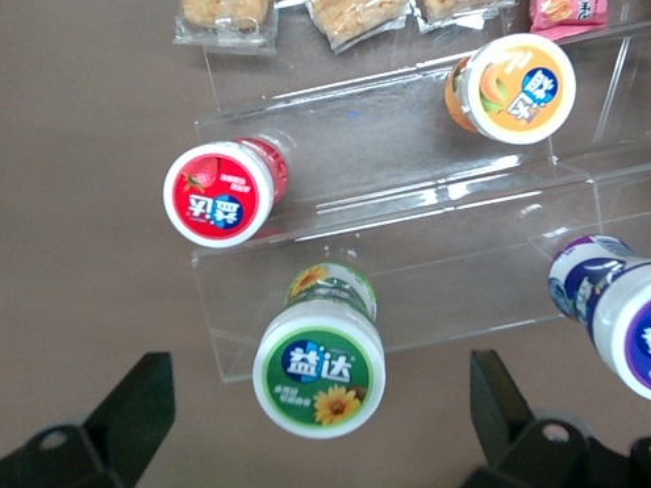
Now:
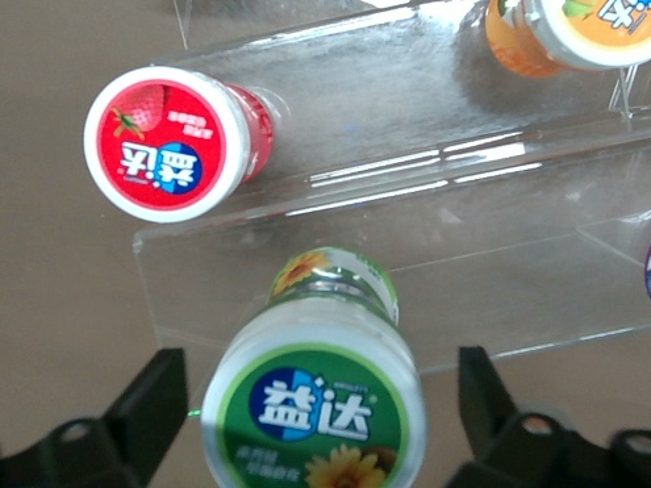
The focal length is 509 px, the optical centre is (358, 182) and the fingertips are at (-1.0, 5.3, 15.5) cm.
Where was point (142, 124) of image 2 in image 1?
[203, 182]
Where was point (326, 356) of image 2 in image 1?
[326, 334]
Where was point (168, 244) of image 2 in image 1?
[216, 260]
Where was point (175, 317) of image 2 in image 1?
[222, 310]
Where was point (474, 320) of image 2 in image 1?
[431, 311]
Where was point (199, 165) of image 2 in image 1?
[241, 209]
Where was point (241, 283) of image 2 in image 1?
[267, 286]
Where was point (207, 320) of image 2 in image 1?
[243, 312]
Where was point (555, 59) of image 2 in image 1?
[483, 134]
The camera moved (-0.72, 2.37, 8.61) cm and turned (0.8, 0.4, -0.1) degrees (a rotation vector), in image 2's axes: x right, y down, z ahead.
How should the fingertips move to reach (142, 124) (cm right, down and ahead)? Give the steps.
In image 1: (203, 182)
Lens distortion: small
Corrected for the turn = (203, 182) rotated by (-0.8, -0.4, 0.1) degrees = (199, 189)
Shift in y = 189 - 124 = 65 px
Pixels from centre = 189 - 182 = 7 px
Depth = (focal length * move down - pixels from centre * move ahead) / shift = (509 * 2.37 - 7 * 8.61) / 65 = (1206.33 - 60.27) / 65 = 1146.06 / 65 = 17.6 cm
Right of the camera = (x - centre x) * depth / focal length = (142 - 358) * 17.6 / 509 = -7.5 cm
Down from the camera = (y - centre y) * depth / focal length = (124 - 182) * 17.6 / 509 = -2.0 cm
From the fingertips = (right, down, depth) - fingertips = (-7.5, -2.0, 17.6) - (-1.0, 5.3, 15.5) = (-6.5, -7.3, 2.1) cm
Between the fingers? no
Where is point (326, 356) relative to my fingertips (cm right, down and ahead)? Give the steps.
In image 1: (326, 334)
Lens distortion: small
Corrected for the turn = (326, 334) rotated by (-0.8, -0.4, 0.1) degrees = (322, 342)
Shift in y = 342 - 356 = -14 px
Pixels from centre = 342 - 182 = 160 px
Depth = (focal length * move down - pixels from centre * move ahead) / shift = (509 * 2.37 - 160 * 8.61) / (-14) = (1206.33 - 1377.6) / (-14) = -171.27 / (-14) = 12.2 cm
Right of the camera = (x - centre x) * depth / focal length = (326 - 358) * 12.2 / 509 = -0.8 cm
Down from the camera = (y - centre y) * depth / focal length = (356 - 182) * 12.2 / 509 = 4.2 cm
From the fingertips = (right, down, depth) - fingertips = (-0.8, 4.2, 12.2) - (-1.0, 5.3, 15.5) = (0.2, -1.1, -3.3) cm
Between the fingers? maybe
